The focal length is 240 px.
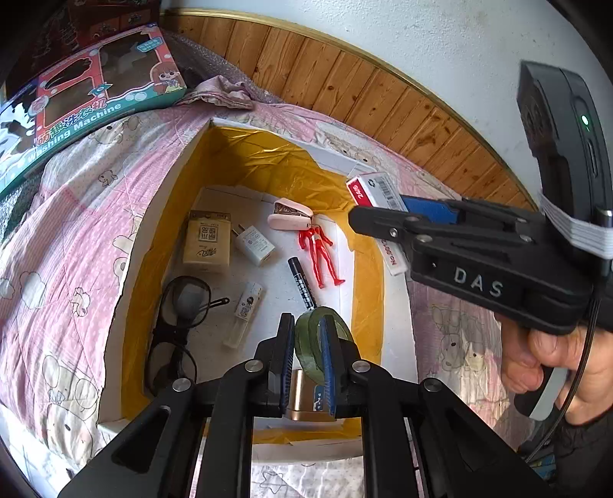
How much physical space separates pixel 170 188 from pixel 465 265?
224 mm

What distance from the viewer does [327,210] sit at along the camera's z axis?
34.9cm

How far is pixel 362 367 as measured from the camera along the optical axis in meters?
0.075

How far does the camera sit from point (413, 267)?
88 mm

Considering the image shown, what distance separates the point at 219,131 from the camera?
234 mm

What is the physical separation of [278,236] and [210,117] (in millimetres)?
330

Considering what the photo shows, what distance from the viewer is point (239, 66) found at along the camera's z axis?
44.0cm

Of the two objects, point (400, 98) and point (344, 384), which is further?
point (400, 98)

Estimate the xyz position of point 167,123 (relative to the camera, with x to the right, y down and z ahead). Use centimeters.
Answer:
(-26.7, -26.1, 33.8)

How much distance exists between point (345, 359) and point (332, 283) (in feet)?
0.791

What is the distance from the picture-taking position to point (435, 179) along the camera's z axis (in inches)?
24.74

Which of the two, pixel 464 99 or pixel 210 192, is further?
pixel 464 99

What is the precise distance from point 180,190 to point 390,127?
22.21 inches

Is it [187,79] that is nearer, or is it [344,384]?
[344,384]

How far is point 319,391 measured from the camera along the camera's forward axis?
19.9cm

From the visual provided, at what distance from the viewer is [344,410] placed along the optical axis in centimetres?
6.2

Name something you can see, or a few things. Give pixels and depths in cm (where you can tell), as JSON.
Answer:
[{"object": "box", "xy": [396, 344], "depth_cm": 19.3}, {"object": "tape roll", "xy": [311, 338]}]

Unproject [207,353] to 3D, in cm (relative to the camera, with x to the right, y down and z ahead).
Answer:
(-10.4, 9.9, 21.9)
